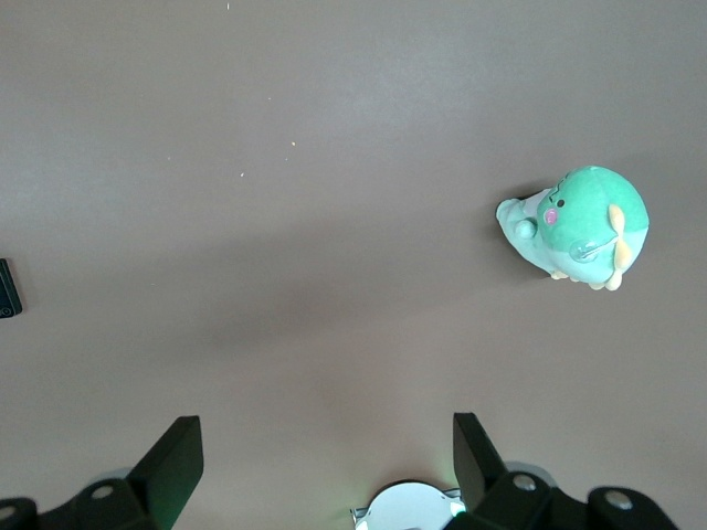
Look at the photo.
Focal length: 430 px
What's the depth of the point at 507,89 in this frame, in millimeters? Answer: approx. 548 mm
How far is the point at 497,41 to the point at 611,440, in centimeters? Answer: approx. 63.1 cm
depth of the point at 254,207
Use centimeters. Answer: approx. 58.3 cm
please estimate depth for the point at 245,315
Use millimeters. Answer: approx. 624 mm
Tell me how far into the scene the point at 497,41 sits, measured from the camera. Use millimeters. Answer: approx. 533 mm
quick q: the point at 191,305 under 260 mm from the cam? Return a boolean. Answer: false
